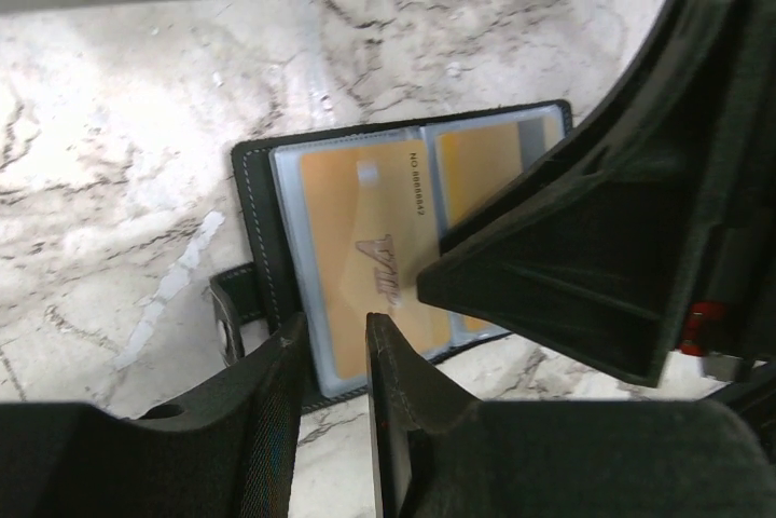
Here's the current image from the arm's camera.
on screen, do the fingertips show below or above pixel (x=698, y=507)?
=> Above.
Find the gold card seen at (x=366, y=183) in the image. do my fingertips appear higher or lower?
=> Lower.
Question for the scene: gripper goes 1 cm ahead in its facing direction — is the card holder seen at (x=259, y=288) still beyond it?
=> Yes.
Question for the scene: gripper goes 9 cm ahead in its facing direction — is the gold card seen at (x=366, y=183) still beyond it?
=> No.
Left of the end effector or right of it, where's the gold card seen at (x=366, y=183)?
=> Right.
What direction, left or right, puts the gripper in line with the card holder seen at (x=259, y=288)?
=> Left.
